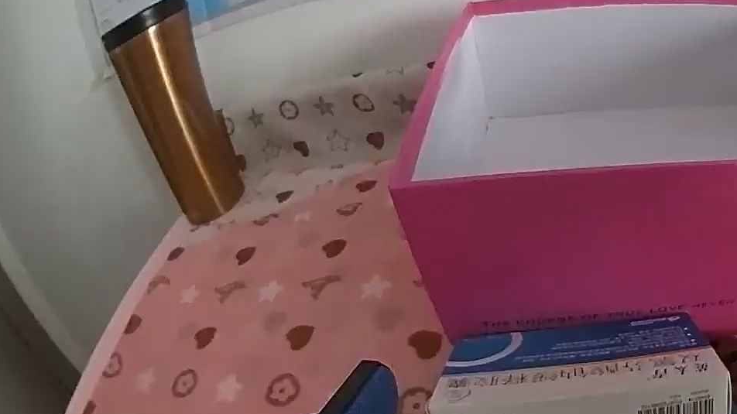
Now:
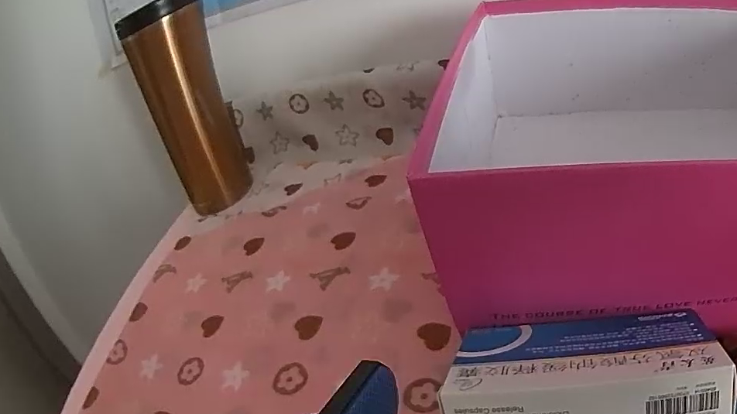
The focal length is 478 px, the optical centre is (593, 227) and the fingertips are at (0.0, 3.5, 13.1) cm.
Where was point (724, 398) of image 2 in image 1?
[718, 405]
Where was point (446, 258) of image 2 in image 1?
[433, 267]
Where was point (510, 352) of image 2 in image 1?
[500, 361]
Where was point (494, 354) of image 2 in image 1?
[483, 364]
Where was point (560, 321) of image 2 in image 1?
[552, 328]
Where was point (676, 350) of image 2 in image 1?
[669, 357]
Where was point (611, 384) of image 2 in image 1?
[602, 393]
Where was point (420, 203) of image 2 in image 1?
[404, 213]
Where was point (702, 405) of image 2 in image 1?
[696, 413]
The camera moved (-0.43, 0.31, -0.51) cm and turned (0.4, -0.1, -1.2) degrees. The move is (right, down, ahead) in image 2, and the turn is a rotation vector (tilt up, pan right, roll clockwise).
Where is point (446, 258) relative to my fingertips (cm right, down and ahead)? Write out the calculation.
In image 1: (433, 267)
Lens distortion: too large to triangulate
Depth by eye ≈ 18.3 cm
Right of the camera ≈ -5.8 cm
Down from the camera ≈ 1.2 cm
Offset = (right, down, depth) − fingertips = (-5.8, 1.2, 18.3) − (0.0, 3.5, 13.1) = (-5.8, -2.3, 5.2) cm
Between the fingers? no
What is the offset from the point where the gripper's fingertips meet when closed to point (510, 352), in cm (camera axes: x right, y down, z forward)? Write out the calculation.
In image 1: (500, 361)
Lens distortion: too large to triangulate
Depth by eye ≈ 18.8 cm
Right of the camera ≈ -3.4 cm
Down from the camera ≈ 5.1 cm
Offset = (right, down, depth) − fingertips = (-3.4, 5.1, 18.8) − (0.0, 3.5, 13.1) = (-3.4, 1.6, 5.7) cm
Between the fingers? no
